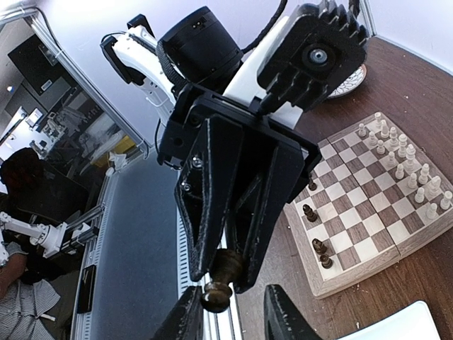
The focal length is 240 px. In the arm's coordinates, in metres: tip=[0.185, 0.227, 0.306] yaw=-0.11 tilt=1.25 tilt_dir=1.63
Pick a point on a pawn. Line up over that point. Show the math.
Pawn: pixel (225, 278)
Where the gripper would land: (234, 297)
Gap right in the image ≈ 0.000 m
Gap up in the image ≈ 0.006 m
Image right, in the arm's axes = (cos(yaw), sin(yaw)) = (cos(-0.11), sin(-0.11)) = (0.994, -0.110)
Image up, in the arm's axes = (-sin(yaw), cos(yaw)) = (0.110, 0.994)
Move = gap right × image right + gap up × image up = 0.000 × (0.994, -0.110) + 0.006 × (0.110, 0.994) = (0.001, 0.006) m
New position = tip + move = (0.185, 0.227) + (0.001, 0.006) = (0.186, 0.233) m
Distance to move = √(0.001² + 0.006²) = 0.006 m
Already lined up (within 0.02 m)? 0.006 < 0.02, so yes
